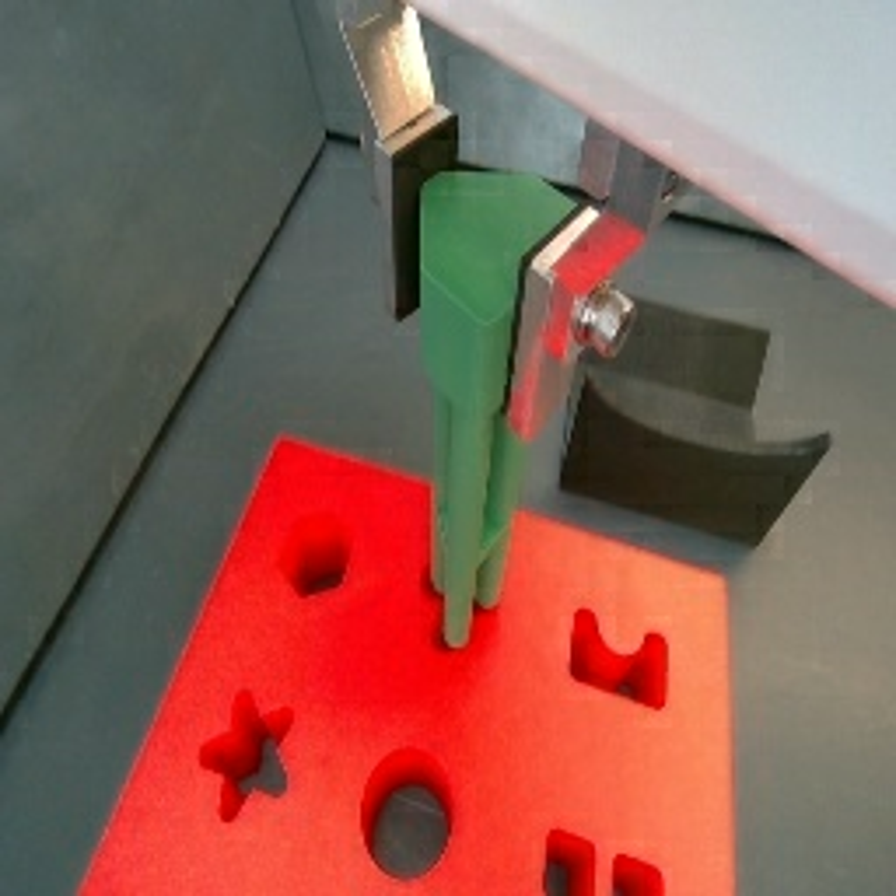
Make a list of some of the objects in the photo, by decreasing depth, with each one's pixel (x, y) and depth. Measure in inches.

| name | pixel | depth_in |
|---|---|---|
| black curved block | [666, 428] | 11.2 |
| red shape sorting board | [586, 719] | 8.8 |

